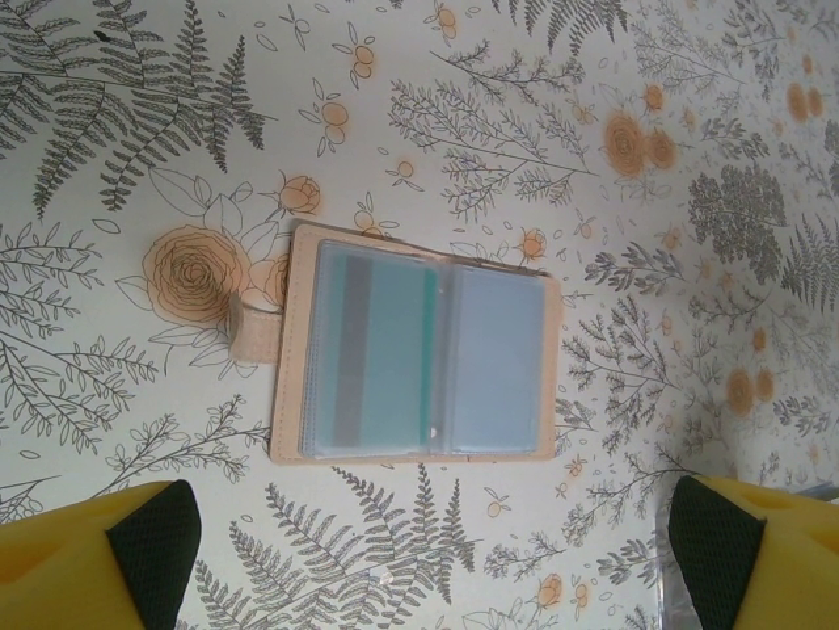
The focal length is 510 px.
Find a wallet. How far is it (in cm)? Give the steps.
Position in the image: (417, 353)
Opposite edges: (396, 242), (396, 461)
Apparent size = 461 - 242 = 219 px
Real size ≈ 10.5 cm
Depth = focal length * real size / apparent size = 510 * 10.5 / 219 = 24.5 cm
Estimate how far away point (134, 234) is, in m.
0.195
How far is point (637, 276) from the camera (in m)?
0.350
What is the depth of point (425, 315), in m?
0.248
